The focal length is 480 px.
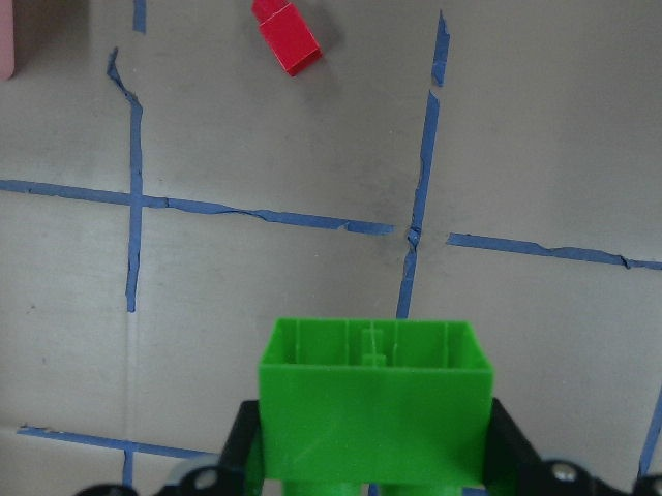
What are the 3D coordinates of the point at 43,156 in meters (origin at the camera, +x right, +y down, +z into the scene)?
(-0.246, -0.078, 0.407)

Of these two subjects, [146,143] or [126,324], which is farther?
[126,324]

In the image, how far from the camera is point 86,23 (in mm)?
382

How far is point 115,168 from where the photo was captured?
1.334ft

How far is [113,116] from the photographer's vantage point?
39.7 centimetres

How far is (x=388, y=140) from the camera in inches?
15.32

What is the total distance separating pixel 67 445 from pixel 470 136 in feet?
1.553

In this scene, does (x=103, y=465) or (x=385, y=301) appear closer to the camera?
(x=385, y=301)

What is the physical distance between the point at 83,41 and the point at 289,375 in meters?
0.373

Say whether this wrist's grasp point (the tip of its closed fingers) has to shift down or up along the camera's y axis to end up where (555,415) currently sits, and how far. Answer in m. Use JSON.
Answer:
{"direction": "down", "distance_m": 0.094}

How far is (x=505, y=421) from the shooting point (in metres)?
0.134

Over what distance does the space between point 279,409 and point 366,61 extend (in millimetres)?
311

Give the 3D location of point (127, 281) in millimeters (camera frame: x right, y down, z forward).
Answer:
(-183, 30, 428)

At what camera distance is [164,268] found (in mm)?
423

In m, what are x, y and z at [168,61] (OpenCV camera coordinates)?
(-0.132, -0.150, 0.385)

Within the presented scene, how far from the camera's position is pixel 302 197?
403 millimetres

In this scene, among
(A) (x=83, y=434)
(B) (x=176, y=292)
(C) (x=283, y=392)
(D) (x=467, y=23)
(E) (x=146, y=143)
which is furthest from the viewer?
(A) (x=83, y=434)

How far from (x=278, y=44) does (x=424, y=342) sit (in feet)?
0.884

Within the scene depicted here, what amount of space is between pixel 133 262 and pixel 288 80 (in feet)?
0.679

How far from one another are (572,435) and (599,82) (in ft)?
1.005

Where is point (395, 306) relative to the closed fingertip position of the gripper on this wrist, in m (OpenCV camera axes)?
(0.043, -0.007, 0.259)

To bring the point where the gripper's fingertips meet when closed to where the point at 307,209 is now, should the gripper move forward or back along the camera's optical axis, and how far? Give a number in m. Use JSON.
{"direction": "forward", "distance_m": 0.245}

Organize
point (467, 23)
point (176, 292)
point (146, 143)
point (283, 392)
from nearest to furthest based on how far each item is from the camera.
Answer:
point (283, 392) → point (467, 23) → point (146, 143) → point (176, 292)

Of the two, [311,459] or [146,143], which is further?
[146,143]

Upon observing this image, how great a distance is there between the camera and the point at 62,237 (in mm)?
422

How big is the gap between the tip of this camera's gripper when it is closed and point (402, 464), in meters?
0.025

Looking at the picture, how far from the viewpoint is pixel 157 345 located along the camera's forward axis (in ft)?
1.444
